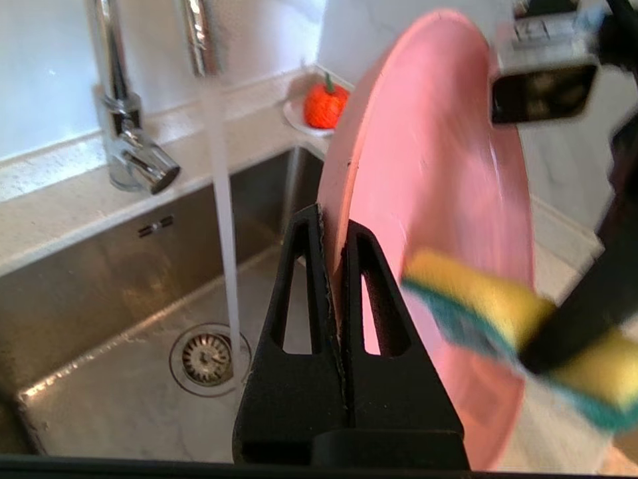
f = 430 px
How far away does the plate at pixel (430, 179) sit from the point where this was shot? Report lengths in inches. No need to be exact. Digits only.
9
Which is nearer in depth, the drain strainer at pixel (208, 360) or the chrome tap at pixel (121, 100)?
chrome tap
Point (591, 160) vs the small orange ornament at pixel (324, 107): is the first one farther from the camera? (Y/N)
N
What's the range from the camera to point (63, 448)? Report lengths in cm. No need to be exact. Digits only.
53
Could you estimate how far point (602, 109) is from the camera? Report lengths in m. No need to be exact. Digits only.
0.49
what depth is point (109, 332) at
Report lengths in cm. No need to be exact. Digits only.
62
